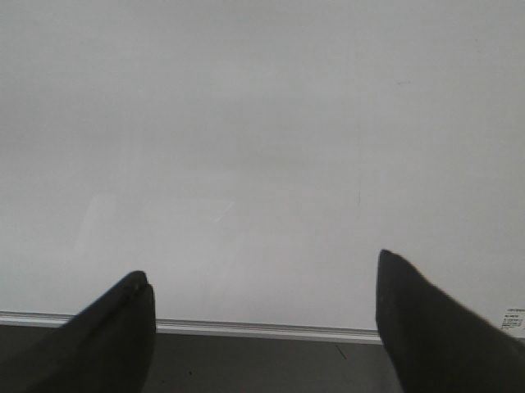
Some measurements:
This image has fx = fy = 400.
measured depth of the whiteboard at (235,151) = 33 centimeters
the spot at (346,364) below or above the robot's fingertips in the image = below
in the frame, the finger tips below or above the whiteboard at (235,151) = below
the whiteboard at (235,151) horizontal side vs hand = left
